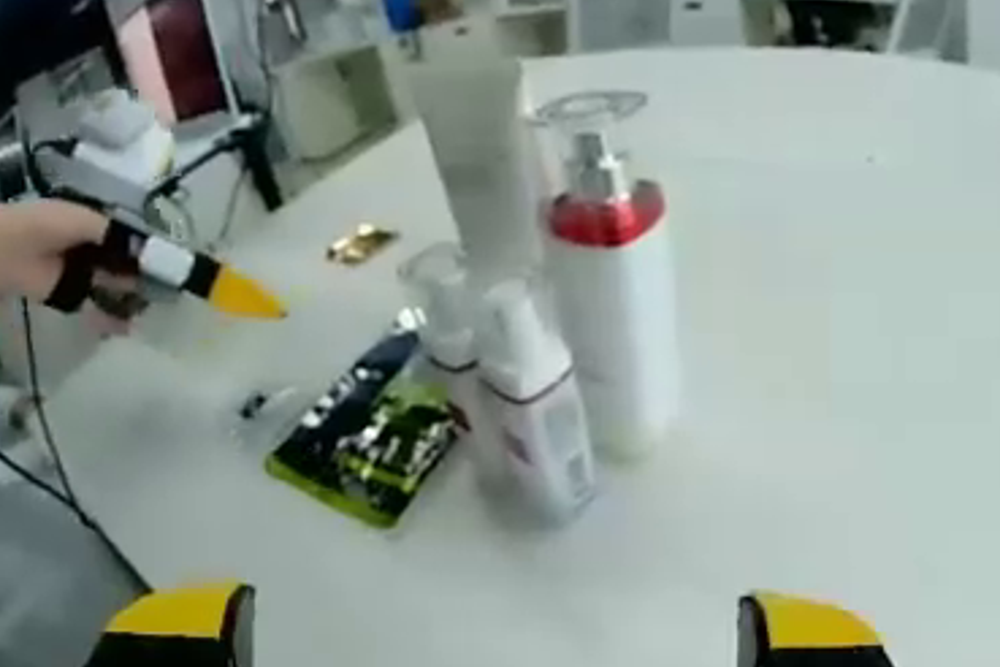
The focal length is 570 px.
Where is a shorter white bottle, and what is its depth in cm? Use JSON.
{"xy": [535, 413], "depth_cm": 20.4}
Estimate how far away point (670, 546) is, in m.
0.22
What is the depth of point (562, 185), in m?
0.21
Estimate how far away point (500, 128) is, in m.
0.20
